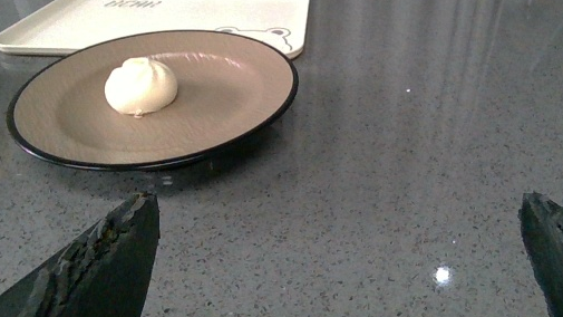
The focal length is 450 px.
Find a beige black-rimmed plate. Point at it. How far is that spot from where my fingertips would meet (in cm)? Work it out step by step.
Where the fingertips would meet: at (329, 204), depth ≈ 10.0 cm
Beige black-rimmed plate: at (235, 82), depth ≈ 41.0 cm
Ahead = object depth - fingertip depth = 41.0 - 10.0 = 31.0 cm
Right of the fingertips ≈ -6.2 cm
Down from the fingertips ≈ -4.4 cm
Distance = √(ahead² + right² + down²) = √(31.0² + (-6.2)² + (-4.4)²) = 31.9 cm
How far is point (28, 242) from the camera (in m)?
0.284
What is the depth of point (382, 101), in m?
0.438
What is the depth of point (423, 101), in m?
0.438
